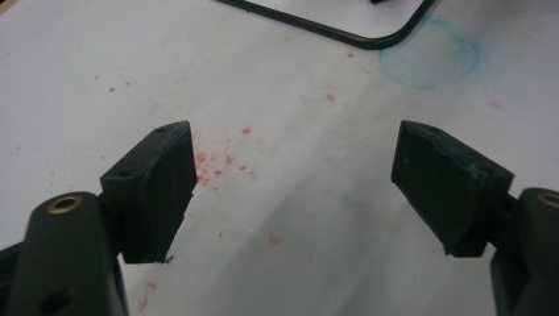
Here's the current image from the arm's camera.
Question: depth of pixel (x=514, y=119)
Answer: 116 millimetres.

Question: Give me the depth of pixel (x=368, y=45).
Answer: 148 millimetres.

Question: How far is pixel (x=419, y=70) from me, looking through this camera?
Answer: 137 millimetres.

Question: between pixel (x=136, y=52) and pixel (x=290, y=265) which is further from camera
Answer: Pixel (x=136, y=52).

